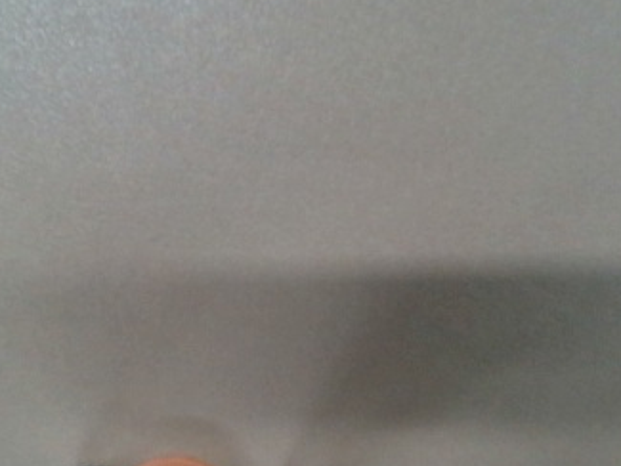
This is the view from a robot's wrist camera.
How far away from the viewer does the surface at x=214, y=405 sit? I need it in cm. 15.0 cm
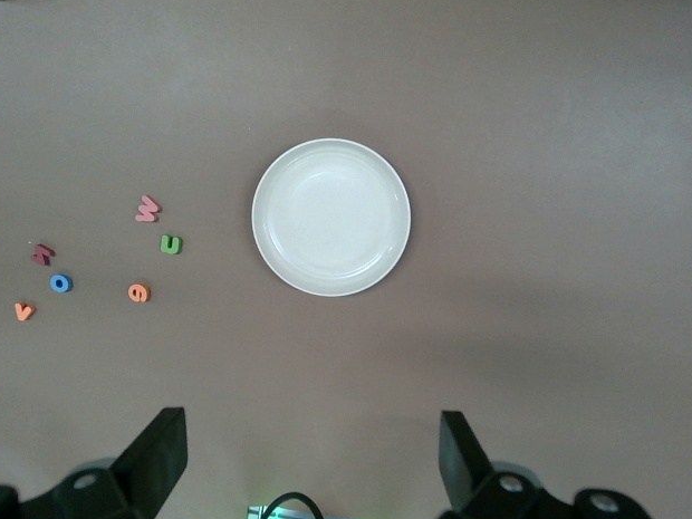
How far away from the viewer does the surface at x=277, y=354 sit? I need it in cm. 61.1 cm
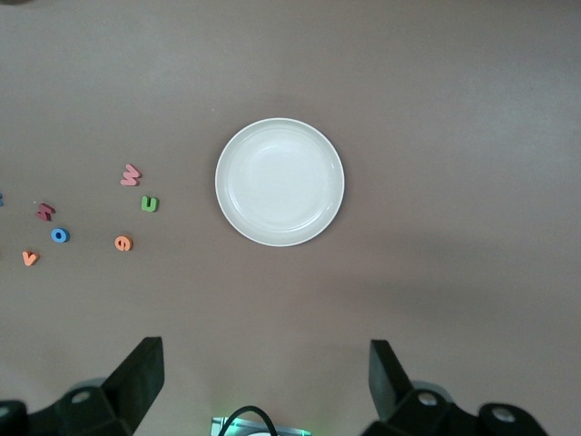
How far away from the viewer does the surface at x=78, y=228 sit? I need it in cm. 59.3 cm
